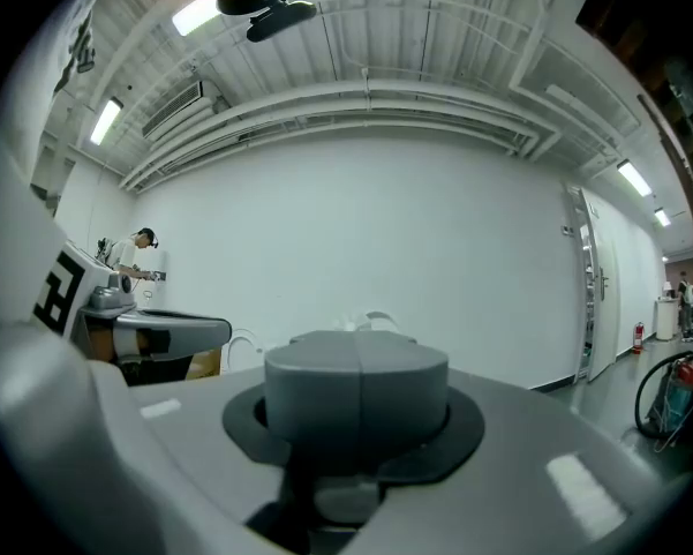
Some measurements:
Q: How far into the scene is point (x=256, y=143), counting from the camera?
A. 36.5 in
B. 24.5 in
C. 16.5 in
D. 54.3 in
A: D.
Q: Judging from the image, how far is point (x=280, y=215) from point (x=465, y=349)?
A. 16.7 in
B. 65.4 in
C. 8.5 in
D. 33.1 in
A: B.
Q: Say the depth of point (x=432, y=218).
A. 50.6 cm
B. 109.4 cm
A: B.
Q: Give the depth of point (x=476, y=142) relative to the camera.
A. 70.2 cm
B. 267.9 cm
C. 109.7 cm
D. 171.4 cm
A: C.
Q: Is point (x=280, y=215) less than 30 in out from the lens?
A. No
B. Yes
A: A.
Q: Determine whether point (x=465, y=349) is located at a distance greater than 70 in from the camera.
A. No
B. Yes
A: A.
